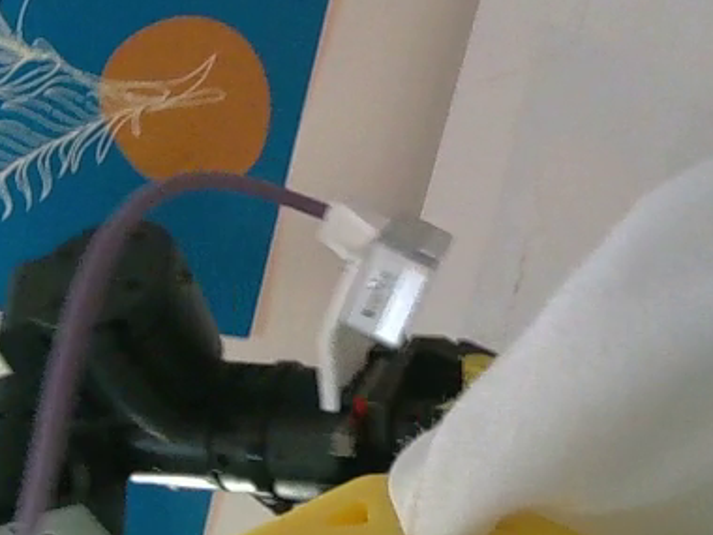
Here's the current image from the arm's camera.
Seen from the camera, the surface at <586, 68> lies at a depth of 0.530 m.
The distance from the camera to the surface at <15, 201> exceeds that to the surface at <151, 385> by 0.396 m.
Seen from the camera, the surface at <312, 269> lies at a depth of 0.786 m.
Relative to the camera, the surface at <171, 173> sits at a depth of 0.716 m.
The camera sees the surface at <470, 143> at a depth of 0.677 m.
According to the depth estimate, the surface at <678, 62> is 0.443 m from the camera.
